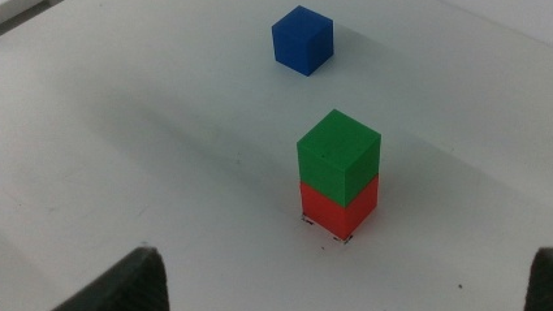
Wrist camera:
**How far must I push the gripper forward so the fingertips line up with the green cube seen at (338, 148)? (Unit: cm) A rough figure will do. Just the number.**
33

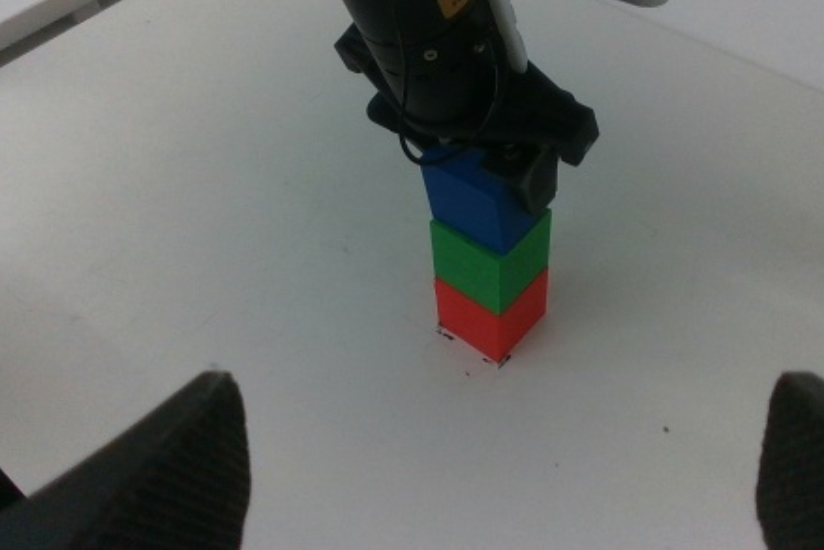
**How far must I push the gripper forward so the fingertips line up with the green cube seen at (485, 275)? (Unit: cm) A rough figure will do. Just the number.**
33

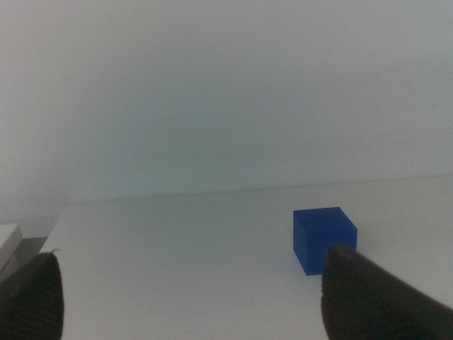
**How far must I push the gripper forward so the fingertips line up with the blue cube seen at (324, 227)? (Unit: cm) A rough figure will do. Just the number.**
28

